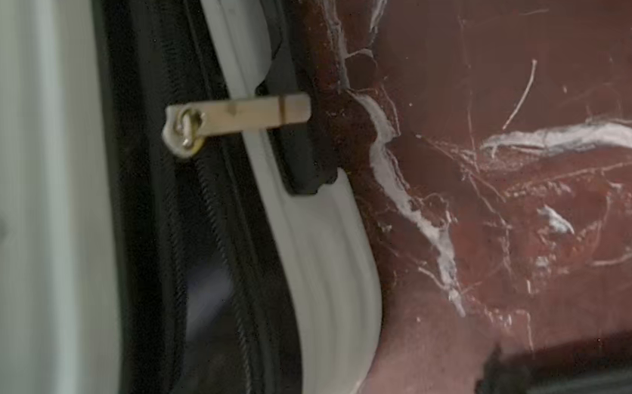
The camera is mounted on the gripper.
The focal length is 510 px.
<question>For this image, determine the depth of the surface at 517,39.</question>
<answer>9.2 in</answer>
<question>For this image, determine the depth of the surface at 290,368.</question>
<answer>6.5 in</answer>
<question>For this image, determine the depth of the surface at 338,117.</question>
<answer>11.0 in</answer>
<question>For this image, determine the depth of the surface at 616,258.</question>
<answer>8.6 in</answer>
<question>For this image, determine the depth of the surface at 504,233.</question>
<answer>9.4 in</answer>
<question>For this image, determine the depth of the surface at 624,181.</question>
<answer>8.5 in</answer>
